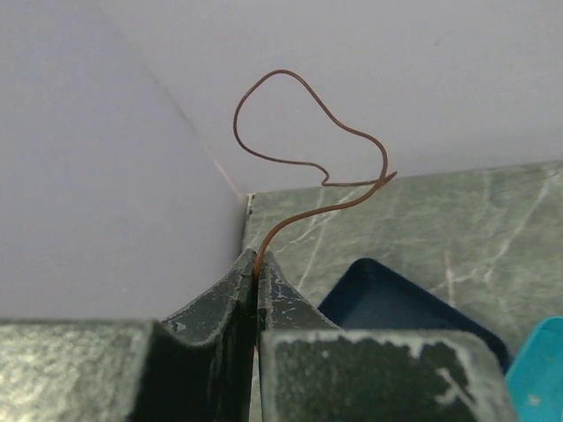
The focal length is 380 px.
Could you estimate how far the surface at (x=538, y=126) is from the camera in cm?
45.1
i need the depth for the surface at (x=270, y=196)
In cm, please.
61.8
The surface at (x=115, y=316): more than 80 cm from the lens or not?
Nope
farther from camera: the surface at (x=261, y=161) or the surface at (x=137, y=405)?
surface at (x=261, y=161)
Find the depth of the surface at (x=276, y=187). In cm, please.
61.3
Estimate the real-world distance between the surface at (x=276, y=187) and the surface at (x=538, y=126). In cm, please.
35.8
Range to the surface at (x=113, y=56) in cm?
38.7
